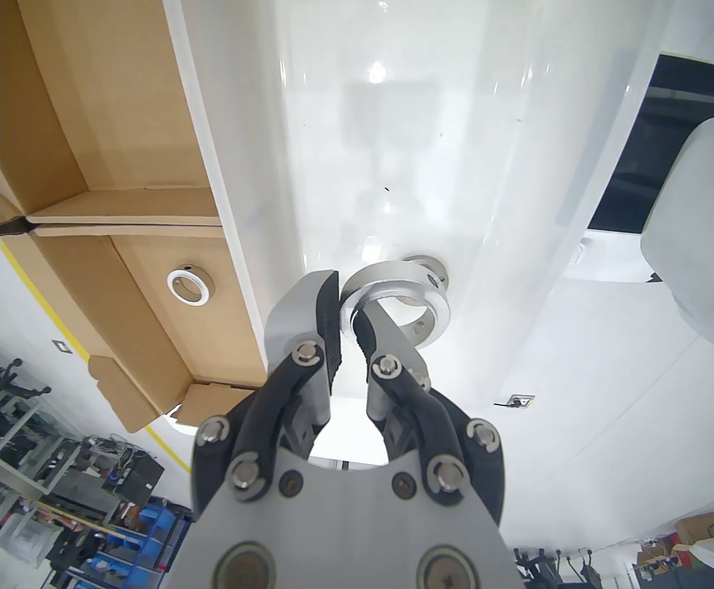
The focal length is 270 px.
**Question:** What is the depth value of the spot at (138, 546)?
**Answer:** It's 138.6 in away.

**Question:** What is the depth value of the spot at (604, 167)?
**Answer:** It's 4.4 in away.

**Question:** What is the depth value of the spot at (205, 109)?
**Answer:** It's 4.9 in away.

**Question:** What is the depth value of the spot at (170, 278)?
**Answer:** It's 11.6 in away.

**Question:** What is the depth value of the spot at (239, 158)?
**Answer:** It's 6.3 in away.

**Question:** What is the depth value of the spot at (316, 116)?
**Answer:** It's 7.7 in away.

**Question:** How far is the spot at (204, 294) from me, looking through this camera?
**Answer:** Somewhere near 12.0 in.

